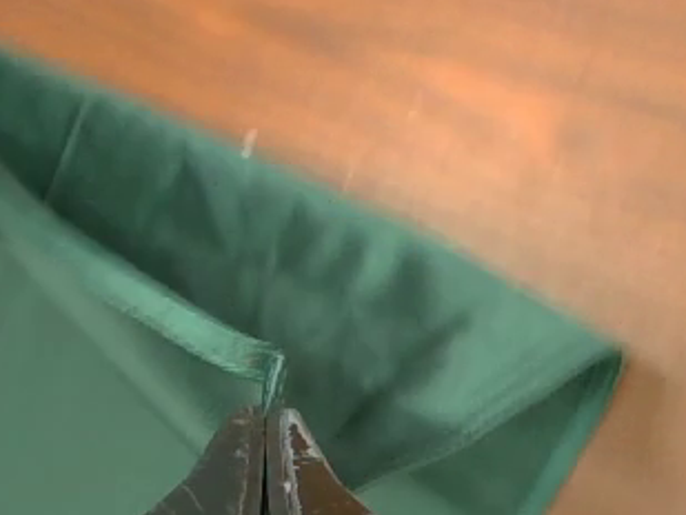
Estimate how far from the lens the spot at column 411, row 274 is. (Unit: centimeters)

Approximately 30.0 cm

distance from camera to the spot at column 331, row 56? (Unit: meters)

Approximately 0.335 m

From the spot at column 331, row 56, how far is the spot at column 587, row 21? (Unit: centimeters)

Approximately 9.2 cm

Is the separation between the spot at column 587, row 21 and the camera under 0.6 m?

Yes

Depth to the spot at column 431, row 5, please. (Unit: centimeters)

Approximately 32.1 cm

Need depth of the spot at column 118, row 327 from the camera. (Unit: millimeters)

Approximately 343 mm

